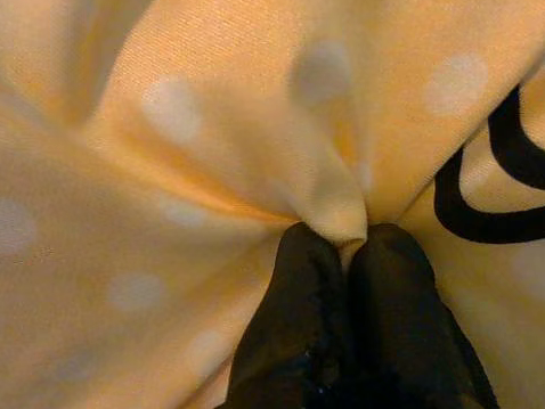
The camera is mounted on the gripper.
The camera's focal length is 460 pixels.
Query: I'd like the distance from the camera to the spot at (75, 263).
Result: Maybe 0.091 metres.
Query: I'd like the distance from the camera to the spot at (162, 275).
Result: Maybe 0.096 metres.
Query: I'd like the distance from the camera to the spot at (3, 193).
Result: Maybe 0.082 metres.
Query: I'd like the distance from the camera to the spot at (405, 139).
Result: Maybe 0.081 metres.
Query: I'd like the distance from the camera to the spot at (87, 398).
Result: Maybe 0.112 metres.
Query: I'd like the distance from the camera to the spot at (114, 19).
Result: Maybe 0.075 metres.
